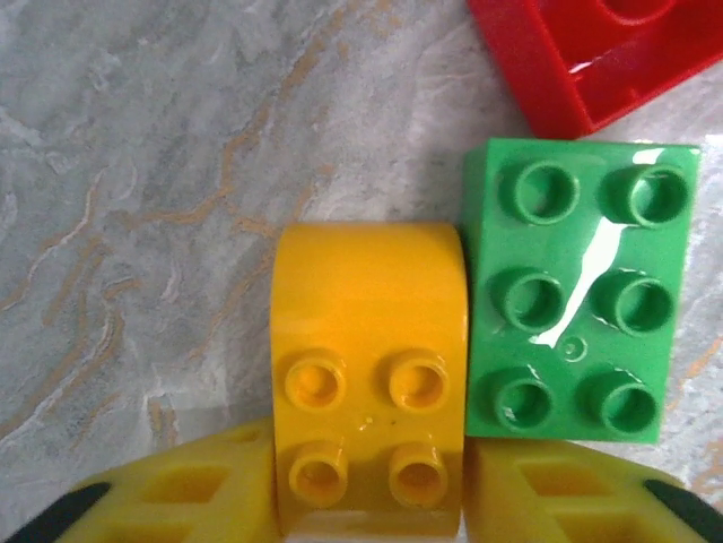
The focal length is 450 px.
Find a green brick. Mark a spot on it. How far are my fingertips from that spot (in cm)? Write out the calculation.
Where the fingertips would meet: at (373, 439), depth ≈ 9.3 cm
Green brick: at (576, 225), depth ≈ 6.6 cm
Ahead = object depth - fingertip depth = 6.6 - 9.3 = -2.7 cm
Right of the fingertips ≈ 3.0 cm
Down from the fingertips ≈ -4.2 cm
Straight-line distance = √(ahead² + right² + down²) = √((-2.7)² + 3.0² + (-4.2)²) = 5.8 cm
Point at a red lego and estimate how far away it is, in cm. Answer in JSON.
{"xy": [581, 62], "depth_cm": 7.1}
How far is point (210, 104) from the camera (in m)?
0.084
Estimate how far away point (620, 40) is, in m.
0.065
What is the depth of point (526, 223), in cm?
6.7
